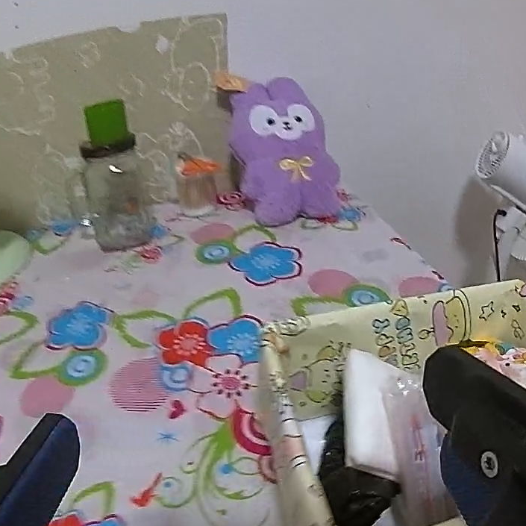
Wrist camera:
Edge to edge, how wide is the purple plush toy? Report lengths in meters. 0.115 metres
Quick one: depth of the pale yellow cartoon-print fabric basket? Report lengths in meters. 0.279 metres
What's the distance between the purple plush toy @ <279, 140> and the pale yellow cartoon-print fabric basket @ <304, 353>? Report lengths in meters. 0.381 metres
